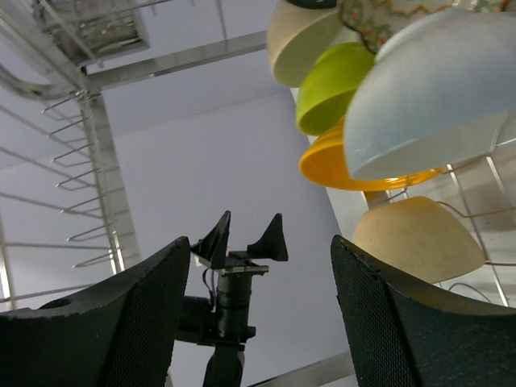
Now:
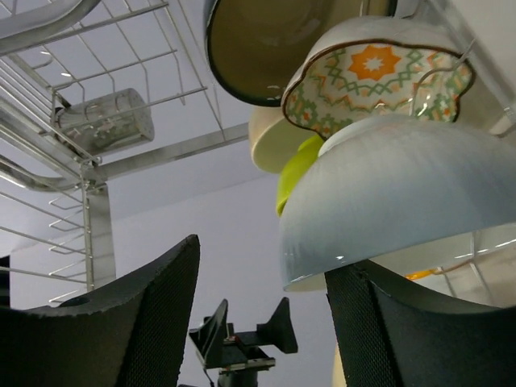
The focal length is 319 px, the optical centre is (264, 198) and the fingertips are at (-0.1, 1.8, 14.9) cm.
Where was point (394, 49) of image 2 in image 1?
out of view
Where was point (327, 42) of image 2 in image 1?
out of view
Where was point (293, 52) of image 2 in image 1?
out of view
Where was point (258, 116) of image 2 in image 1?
[279, 23]
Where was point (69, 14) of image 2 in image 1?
out of view
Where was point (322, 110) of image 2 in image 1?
[367, 12]
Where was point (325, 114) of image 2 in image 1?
[368, 17]
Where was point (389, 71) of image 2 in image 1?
out of view
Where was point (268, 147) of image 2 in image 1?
[290, 57]
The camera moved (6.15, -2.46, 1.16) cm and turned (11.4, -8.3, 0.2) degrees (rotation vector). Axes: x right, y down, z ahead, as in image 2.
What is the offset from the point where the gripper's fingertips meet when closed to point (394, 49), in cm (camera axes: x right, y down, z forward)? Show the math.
Same point in image 1: out of view, so can't triangulate
Depth by eye ≈ 17.4 cm
Right of the camera ≈ 7.2 cm
Down from the camera ≈ -8.3 cm
From the fingertips = (right, down, depth) - fingertips = (7.2, -8.3, 17.4) - (-0.1, 1.8, 14.9) = (7.3, -10.1, 2.5) cm
If I closed now, would that point be between the fingertips? no
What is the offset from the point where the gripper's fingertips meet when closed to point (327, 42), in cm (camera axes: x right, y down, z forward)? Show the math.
Same point in image 1: out of view, so can't triangulate
Depth by eye ≈ 14.0 cm
Right of the camera = (x - centre x) * depth / focal length = (327 - 264) * 14.0 / 319 = 2.8 cm
Down from the camera = (y - centre y) * depth / focal length = (42 - 198) * 14.0 / 319 = -6.8 cm
From the fingertips = (right, down, depth) - fingertips = (2.8, -6.8, 14.0) - (-0.1, 1.8, 14.9) = (2.9, -8.6, -0.9) cm
If I closed now, would that point be between the fingertips? no
